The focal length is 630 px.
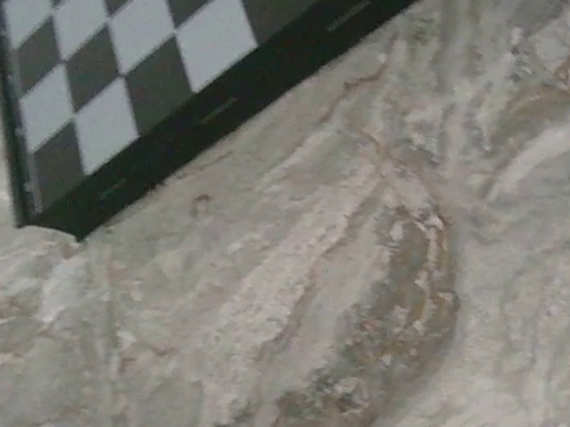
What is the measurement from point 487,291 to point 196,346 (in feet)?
0.508

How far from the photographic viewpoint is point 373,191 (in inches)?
11.22

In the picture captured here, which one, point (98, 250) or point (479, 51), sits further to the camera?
point (98, 250)

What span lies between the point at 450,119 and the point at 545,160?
47 millimetres

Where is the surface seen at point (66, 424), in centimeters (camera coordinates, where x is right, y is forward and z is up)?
(-12.7, 36.7, -12.4)

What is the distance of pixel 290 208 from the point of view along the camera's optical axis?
1.015 feet

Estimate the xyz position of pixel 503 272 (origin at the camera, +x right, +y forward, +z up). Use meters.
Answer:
(0.087, 0.241, -0.023)

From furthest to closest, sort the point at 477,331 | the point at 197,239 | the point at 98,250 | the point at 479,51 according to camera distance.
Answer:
the point at 98,250 > the point at 197,239 > the point at 479,51 > the point at 477,331

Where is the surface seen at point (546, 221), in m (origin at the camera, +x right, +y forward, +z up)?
(0.102, 0.236, -0.003)

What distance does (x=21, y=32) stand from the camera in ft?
1.351

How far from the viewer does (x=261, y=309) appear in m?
0.305

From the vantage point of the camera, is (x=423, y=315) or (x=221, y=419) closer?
(x=423, y=315)

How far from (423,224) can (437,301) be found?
0.112 feet

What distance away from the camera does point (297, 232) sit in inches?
11.98

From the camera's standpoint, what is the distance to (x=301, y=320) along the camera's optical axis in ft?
0.952

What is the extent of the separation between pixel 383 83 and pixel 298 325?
0.393ft

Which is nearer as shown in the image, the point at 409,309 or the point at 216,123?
the point at 409,309

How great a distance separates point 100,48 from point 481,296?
0.811 feet

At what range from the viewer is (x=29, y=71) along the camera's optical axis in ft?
1.301

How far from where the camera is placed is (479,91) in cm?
26.6

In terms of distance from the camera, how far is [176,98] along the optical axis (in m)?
0.316

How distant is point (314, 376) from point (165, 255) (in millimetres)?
119

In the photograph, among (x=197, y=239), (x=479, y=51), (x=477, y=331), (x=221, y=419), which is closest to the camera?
(x=477, y=331)
